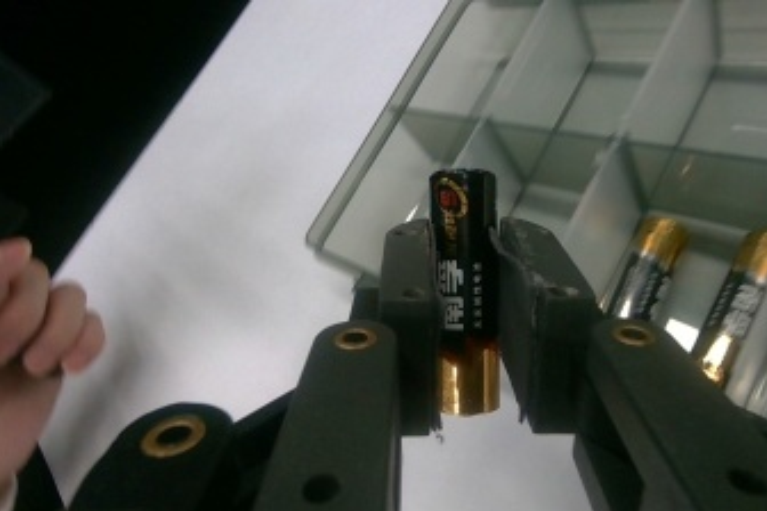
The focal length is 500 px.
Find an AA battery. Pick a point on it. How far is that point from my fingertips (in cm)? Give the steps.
Where the fingertips would meet: pixel (467, 311), depth ≈ 11.2 cm
AA battery: pixel (459, 188), depth ≈ 10.0 cm
Forward = object depth − fingertip depth = 10.0 − 11.2 = -1.2 cm
Right of the fingertips ≈ -0.2 cm
Down from the fingertips ≈ -2.6 cm
Straight-line distance = √(forward² + right² + down²) = √((-1.2)² + (-0.2)² + (-2.6)²) = 2.9 cm
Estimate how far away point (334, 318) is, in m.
0.224
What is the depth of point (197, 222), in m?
0.323
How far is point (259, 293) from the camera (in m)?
0.260
